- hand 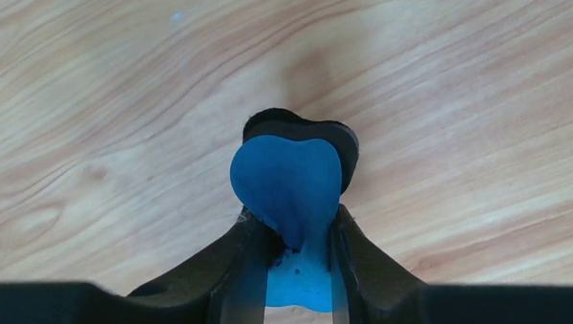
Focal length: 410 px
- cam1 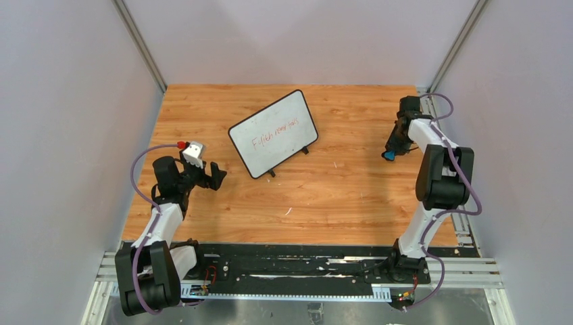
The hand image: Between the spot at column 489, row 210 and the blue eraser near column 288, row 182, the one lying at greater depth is the spot at column 489, row 210.
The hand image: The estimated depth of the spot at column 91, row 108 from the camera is 178 mm.
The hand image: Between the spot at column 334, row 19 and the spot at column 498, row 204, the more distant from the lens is the spot at column 498, row 204.
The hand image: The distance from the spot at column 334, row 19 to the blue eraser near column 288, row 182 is 70 mm.
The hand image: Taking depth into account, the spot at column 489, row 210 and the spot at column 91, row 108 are 178 mm apart.
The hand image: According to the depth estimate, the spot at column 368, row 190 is 180 mm from the camera.
